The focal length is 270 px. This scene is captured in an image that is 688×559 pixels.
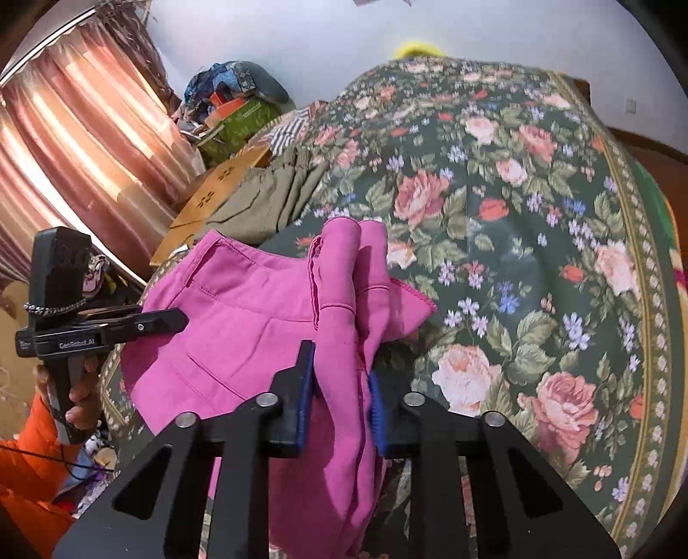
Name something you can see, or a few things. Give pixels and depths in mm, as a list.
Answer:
- wooden headboard [211,202]: 734 mm

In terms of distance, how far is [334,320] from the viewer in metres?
0.104

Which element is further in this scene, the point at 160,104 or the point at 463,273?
the point at 160,104

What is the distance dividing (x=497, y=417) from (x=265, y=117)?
1.858 meters

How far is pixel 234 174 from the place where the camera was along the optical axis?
30.89 inches

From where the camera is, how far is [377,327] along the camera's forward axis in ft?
0.383

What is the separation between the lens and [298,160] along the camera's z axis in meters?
0.421

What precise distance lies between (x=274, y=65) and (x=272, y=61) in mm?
35

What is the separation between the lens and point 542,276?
6.04 inches

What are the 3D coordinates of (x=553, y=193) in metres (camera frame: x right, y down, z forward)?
(0.210, -0.088, 0.181)

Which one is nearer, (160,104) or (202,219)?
(202,219)

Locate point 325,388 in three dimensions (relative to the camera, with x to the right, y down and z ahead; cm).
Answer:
(-0.4, 3.8, 9.1)

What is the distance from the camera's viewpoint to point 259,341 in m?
0.159

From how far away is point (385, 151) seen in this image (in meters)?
0.288

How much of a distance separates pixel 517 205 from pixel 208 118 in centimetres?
175.5

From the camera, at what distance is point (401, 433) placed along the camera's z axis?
6.6 centimetres

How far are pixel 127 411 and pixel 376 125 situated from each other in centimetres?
56.7

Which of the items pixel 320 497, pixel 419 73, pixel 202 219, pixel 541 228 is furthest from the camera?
pixel 202 219
